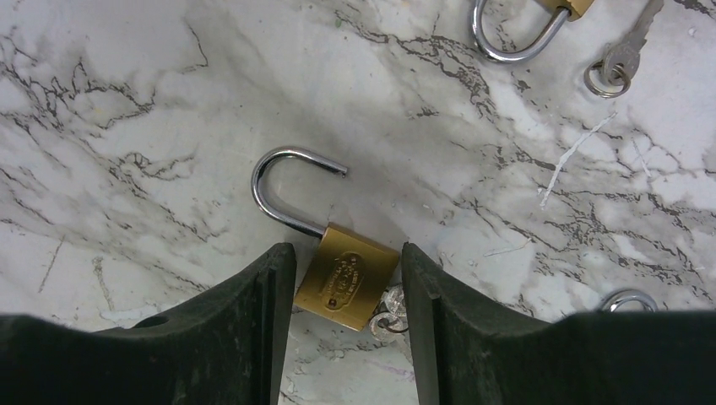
Prompt: What's the spatial distance between the surface at [207, 157] and the brass padlock near [346, 285]? A rough figure will do. Don't use digits.
Response: seven centimetres

